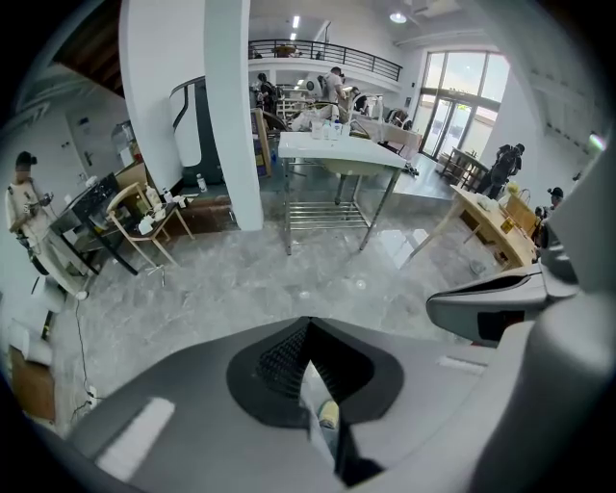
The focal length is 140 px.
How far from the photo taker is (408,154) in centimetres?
164.5

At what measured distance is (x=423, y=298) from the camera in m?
1.005

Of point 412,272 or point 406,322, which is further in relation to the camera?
point 412,272

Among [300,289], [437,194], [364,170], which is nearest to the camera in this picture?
[364,170]

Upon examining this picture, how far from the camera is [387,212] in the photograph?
1708 millimetres

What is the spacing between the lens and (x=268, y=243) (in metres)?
1.288

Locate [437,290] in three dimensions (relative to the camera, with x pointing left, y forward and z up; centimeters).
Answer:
(-119.5, 105.5, -40.4)

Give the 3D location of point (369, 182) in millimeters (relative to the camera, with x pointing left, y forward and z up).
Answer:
(-722, 1572, 765)

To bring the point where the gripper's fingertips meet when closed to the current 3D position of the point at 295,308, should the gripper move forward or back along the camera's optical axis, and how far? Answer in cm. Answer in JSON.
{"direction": "forward", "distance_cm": 81.5}

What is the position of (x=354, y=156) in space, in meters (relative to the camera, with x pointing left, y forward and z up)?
(-0.236, 0.653, 0.460)

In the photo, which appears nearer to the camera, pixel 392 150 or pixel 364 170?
pixel 364 170

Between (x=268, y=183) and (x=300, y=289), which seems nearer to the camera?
(x=300, y=289)

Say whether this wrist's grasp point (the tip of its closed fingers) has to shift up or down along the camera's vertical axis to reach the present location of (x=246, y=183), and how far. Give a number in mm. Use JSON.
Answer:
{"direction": "up", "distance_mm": 544}

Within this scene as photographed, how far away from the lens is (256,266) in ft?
3.685

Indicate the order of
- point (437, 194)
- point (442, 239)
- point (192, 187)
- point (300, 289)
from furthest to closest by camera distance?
1. point (437, 194)
2. point (442, 239)
3. point (192, 187)
4. point (300, 289)

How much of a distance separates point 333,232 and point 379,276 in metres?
0.605

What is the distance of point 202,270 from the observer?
1.053 m

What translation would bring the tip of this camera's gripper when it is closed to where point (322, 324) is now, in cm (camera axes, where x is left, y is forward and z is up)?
(-0.2, -1.4, -0.1)

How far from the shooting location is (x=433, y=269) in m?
1.210

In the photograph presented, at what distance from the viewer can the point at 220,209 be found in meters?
1.152

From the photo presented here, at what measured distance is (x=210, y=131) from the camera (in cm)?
96.6

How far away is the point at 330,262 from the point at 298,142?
933 millimetres

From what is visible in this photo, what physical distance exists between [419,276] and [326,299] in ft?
3.001

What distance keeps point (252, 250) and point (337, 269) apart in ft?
2.423

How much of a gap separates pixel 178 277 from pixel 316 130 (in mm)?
1564

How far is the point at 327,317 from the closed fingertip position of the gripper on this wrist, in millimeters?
900

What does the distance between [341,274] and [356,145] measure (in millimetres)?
984
